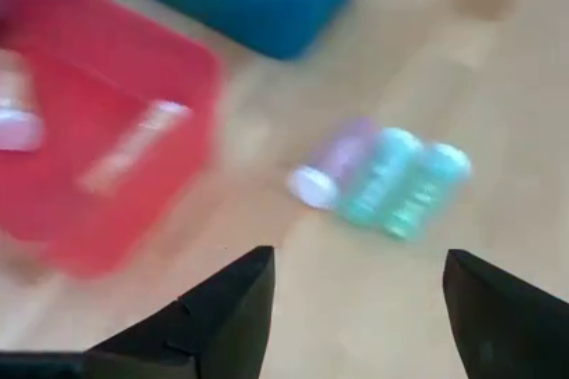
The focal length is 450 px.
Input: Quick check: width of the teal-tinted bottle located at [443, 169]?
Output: Edge to edge, the teal-tinted bottle located at [443, 169] spans 2.6 cm.
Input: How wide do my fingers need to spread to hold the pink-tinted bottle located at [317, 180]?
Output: To fit around the pink-tinted bottle located at [317, 180], the fingers should spread 2.5 cm.
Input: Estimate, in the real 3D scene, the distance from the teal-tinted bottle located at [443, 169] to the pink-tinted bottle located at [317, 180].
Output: The teal-tinted bottle located at [443, 169] and the pink-tinted bottle located at [317, 180] are 7.9 cm apart.
